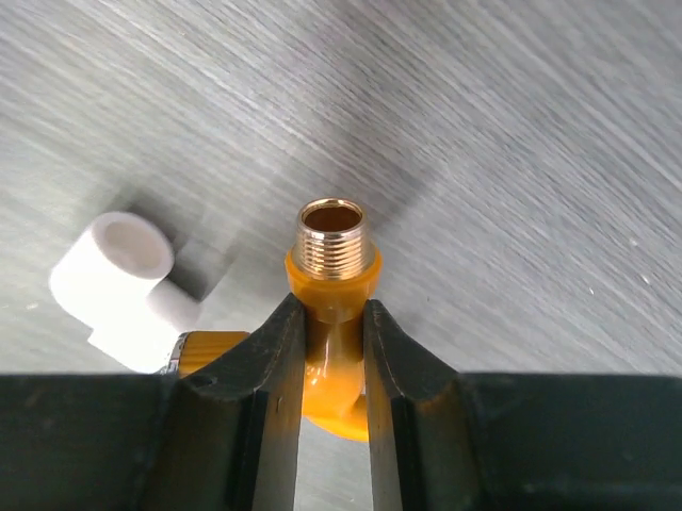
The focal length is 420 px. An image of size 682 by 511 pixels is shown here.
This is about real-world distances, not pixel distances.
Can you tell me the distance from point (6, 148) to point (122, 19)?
0.074 meters

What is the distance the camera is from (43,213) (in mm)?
176

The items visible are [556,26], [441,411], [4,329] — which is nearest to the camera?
[441,411]

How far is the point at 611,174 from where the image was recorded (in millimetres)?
150

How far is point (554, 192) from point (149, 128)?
0.152 m

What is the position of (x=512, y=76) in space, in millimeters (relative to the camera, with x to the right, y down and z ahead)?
(55, -58, 134)

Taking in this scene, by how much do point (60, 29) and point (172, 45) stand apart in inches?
1.44

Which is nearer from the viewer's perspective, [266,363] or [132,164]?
[266,363]

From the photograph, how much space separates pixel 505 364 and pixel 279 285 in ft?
0.394

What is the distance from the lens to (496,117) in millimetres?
142

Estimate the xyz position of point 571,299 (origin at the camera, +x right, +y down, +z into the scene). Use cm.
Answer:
(10.2, 2.0, 18.4)

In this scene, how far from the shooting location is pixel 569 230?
0.164 metres

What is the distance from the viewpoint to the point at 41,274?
19.6 cm

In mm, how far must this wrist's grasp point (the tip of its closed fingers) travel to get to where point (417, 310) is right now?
58

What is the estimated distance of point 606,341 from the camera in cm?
19.6

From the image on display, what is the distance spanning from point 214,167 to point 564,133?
127 mm

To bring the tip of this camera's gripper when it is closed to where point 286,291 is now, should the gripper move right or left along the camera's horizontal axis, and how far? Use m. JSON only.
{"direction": "left", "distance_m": 0.023}

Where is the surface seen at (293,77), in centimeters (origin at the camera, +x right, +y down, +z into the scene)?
(-1.6, -5.9, 13.9)

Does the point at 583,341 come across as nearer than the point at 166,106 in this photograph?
No

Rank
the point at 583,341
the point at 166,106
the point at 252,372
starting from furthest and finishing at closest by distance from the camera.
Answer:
the point at 583,341, the point at 166,106, the point at 252,372

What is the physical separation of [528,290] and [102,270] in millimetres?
173

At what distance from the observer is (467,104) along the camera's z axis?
140 millimetres

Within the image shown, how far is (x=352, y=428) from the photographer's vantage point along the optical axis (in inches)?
6.36

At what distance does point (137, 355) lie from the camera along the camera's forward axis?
0.169 m

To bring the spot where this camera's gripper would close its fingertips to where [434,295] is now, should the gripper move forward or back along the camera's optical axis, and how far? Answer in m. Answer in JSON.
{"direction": "forward", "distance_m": 0.038}

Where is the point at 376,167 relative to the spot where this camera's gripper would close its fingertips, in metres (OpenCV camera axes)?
(0.015, -0.050, 0.006)

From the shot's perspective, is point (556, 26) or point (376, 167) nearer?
point (556, 26)
